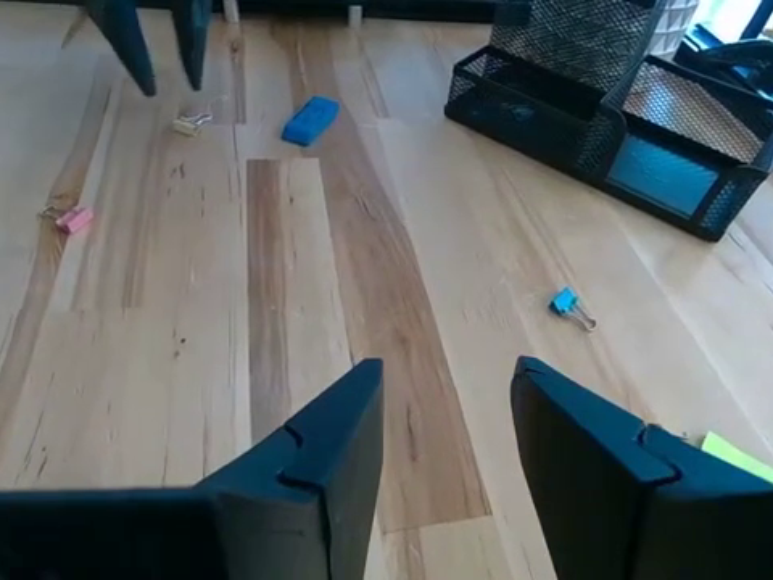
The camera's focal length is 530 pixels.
If a cloth is pulled across the picture starting from the left edge, which gets covered first: the blue clip at pixel (567, 303) or the pink clip at pixel (73, 221)?
A) the pink clip B) the blue clip
-> A
To bring the blue clip at pixel (567, 303) horizontally closer to the pink clip at pixel (73, 221), is moving it rightward in the image the wrong way?
A) no B) yes
-> B
